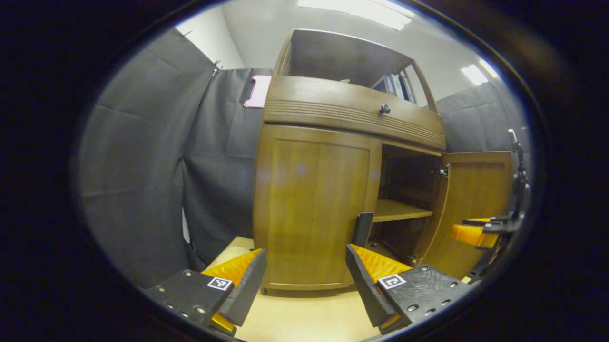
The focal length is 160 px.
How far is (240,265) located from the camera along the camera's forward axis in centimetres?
9.2

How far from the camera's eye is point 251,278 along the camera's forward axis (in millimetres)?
82

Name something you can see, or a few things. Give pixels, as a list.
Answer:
- small round knob [384,108]
- pale floor [304,313]

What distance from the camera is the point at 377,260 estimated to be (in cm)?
9.3
